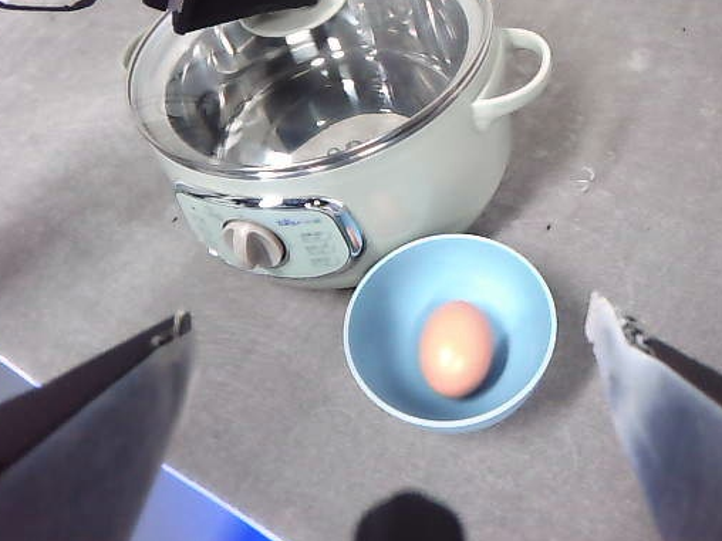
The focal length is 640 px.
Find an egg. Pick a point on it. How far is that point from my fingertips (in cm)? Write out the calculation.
Where the fingertips would meet: at (398, 328), depth ≈ 13.4 cm
Egg: at (455, 341), depth ≈ 36.9 cm
Forward = object depth - fingertip depth = 36.9 - 13.4 = 23.5 cm
Right of the fingertips ≈ 3.2 cm
Down from the fingertips ≈ 5.3 cm
Total distance = sqrt(forward^2 + right^2 + down^2) = sqrt(23.5^2 + 3.2^2 + 5.3^2) = 24.3 cm
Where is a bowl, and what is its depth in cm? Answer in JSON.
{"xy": [437, 270], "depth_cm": 40.8}
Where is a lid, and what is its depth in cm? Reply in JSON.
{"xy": [256, 97], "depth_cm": 50.7}
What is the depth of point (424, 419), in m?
0.328
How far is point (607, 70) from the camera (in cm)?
54.6
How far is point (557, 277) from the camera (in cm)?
43.1
